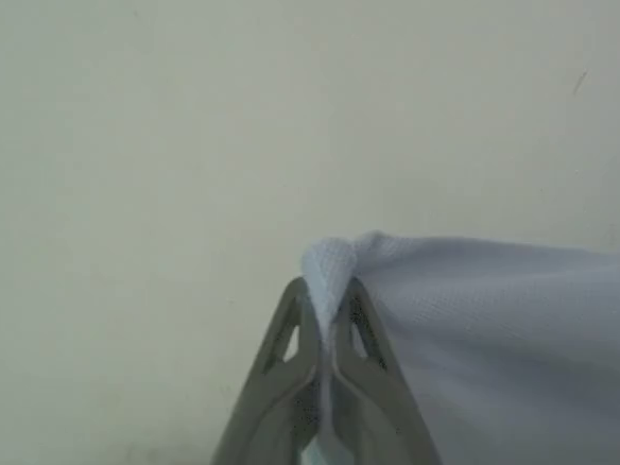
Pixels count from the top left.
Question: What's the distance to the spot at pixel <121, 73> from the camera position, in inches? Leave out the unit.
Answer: 11.7

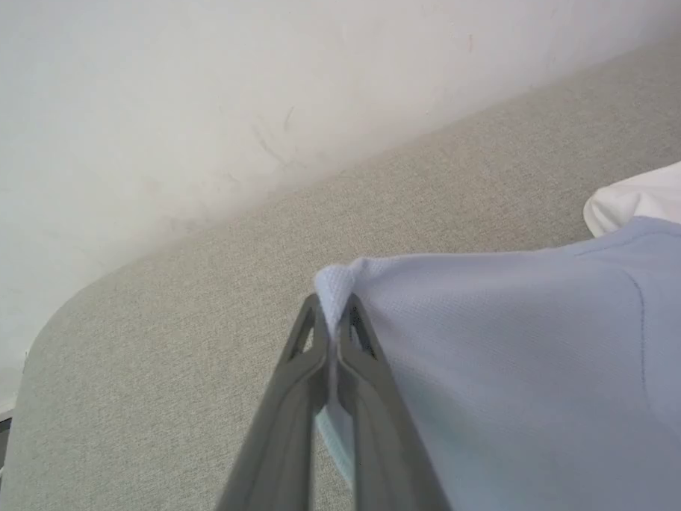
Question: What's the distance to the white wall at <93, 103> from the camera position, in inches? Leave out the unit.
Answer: 14.2

